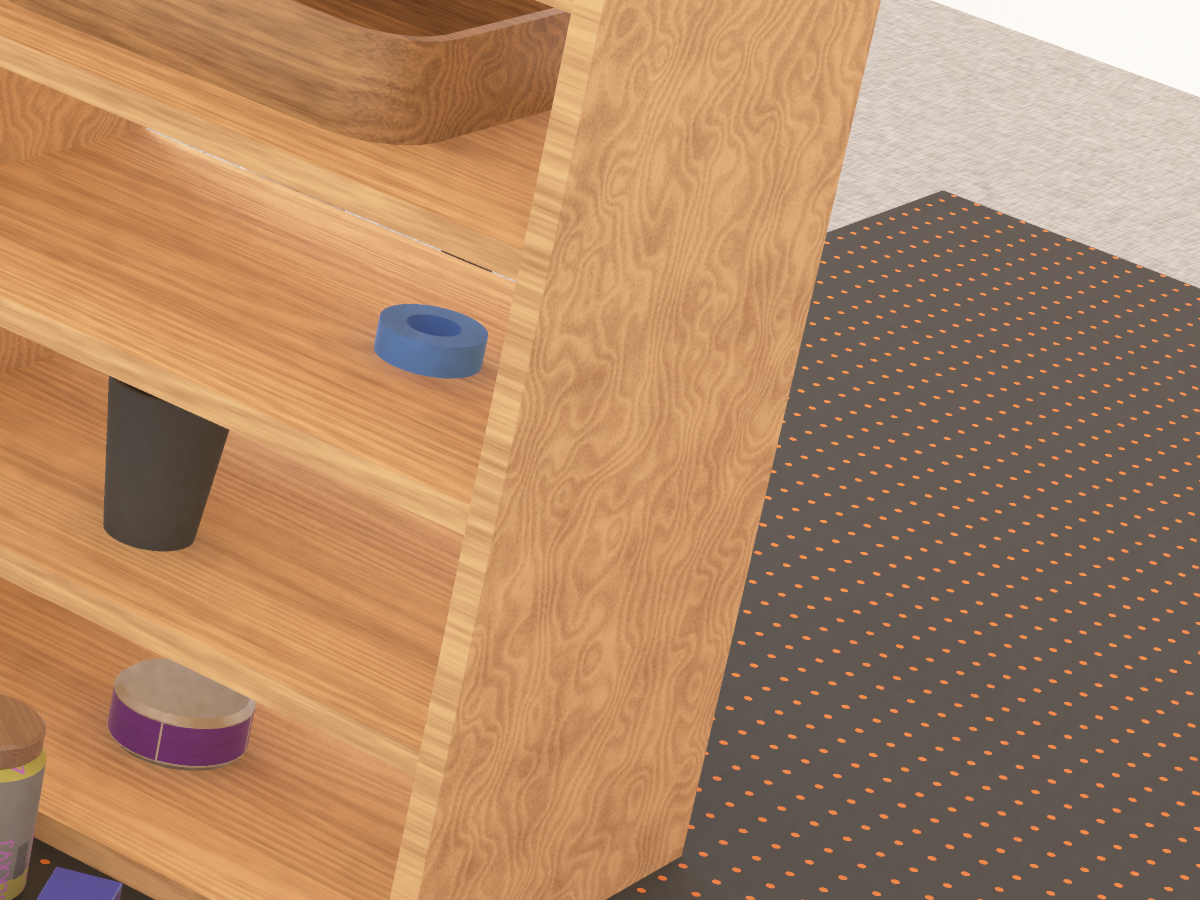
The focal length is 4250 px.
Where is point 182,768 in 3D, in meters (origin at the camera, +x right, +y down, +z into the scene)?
(-0.246, 0.188, 2.508)

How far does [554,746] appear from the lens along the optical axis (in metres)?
2.37

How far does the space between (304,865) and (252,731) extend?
0.537 ft

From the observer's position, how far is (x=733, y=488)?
8.020 feet

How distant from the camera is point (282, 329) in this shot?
7.869 ft

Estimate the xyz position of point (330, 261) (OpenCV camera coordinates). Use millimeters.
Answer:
(-160, -112, 2516)

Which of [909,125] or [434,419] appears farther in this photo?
[909,125]

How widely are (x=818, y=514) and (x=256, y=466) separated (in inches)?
25.84

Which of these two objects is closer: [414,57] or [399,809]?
[414,57]

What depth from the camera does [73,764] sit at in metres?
2.49

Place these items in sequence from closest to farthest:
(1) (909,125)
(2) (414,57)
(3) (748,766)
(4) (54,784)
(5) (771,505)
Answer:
1. (2) (414,57)
2. (4) (54,784)
3. (3) (748,766)
4. (5) (771,505)
5. (1) (909,125)

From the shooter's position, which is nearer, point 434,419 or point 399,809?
point 434,419

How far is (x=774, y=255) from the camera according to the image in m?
2.38

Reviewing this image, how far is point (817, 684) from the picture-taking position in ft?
9.33

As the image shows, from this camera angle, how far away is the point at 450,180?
88.35 inches

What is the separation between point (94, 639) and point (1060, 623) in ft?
2.44

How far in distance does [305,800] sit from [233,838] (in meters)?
0.07

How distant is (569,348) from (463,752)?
9.14 inches

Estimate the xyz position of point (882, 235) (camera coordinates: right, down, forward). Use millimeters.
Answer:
(249, -189, 3754)

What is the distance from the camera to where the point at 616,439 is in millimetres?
2294

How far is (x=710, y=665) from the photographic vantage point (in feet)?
8.23

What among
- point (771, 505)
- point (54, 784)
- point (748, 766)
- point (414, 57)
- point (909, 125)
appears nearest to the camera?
point (414, 57)

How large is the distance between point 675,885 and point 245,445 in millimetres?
378
